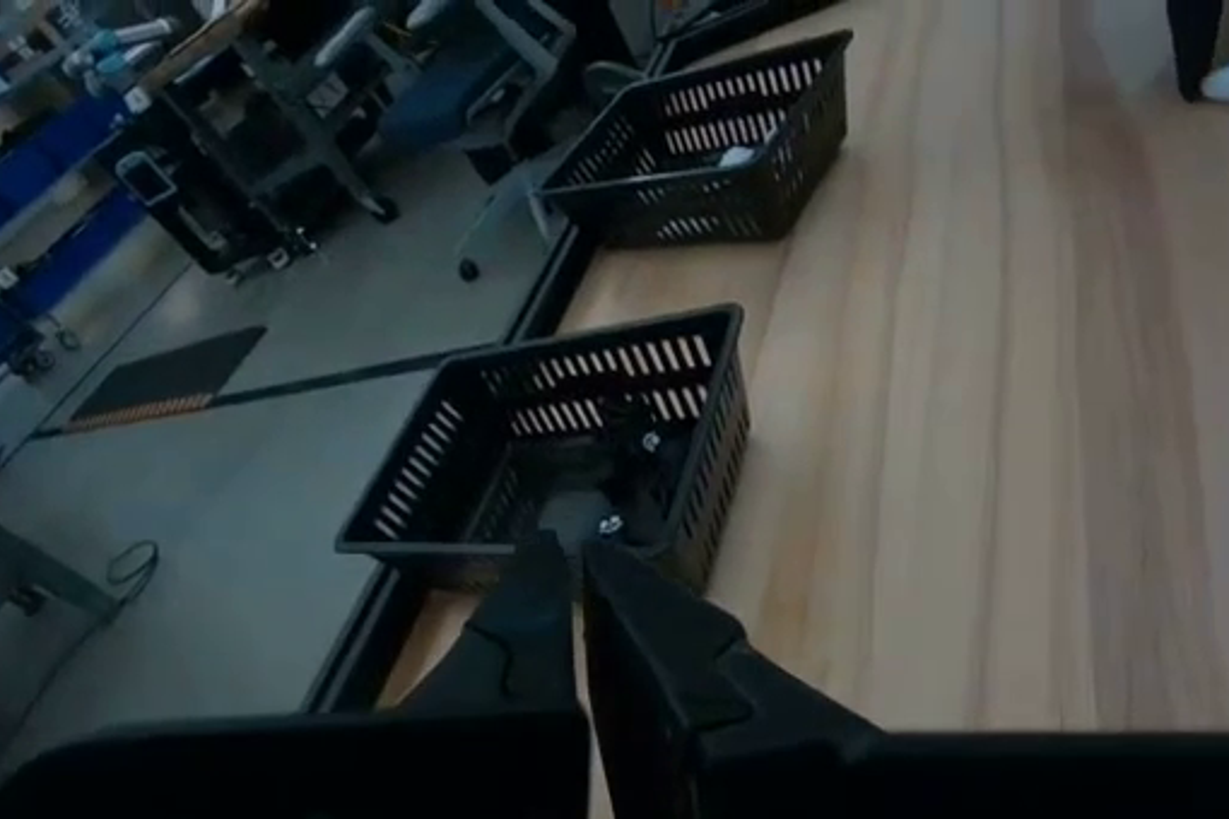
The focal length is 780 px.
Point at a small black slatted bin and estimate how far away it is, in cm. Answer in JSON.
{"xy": [642, 184], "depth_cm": 40.8}
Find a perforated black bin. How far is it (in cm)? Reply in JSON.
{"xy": [572, 437], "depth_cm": 36.4}
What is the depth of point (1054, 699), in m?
0.198
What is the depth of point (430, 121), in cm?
221.5
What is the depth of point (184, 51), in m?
3.291
